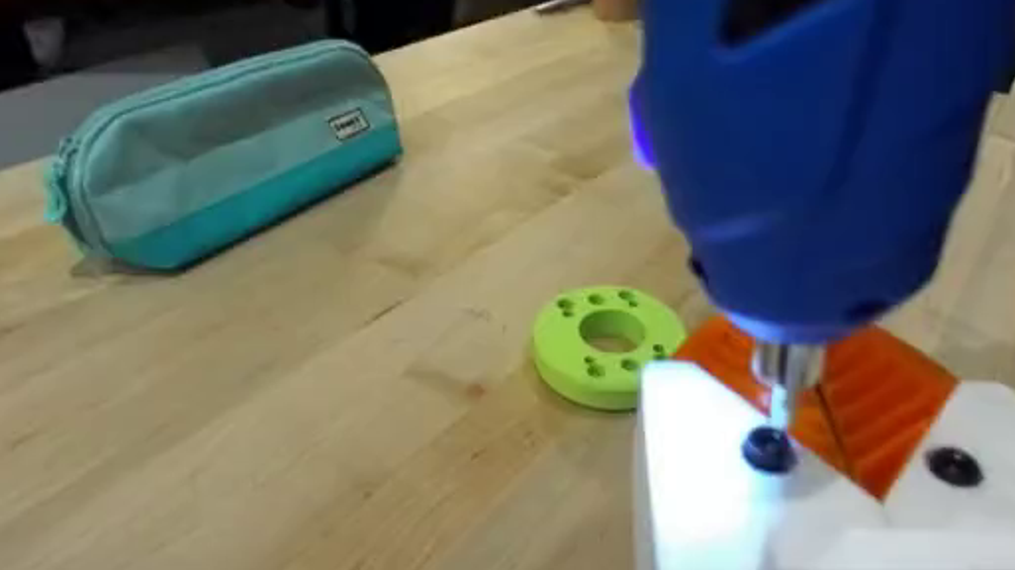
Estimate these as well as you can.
Tell me how wide the teal pouch is. Report lengths in centimeters. 9.6 cm.
nearer the camera? the dark screw or the teal pouch The dark screw.
Compute the real length of the teal pouch. Report lengths in centimeters. 21.5 cm.
what depth is the lime-green disc at
Report lengths in centimeters. 41.3 cm.
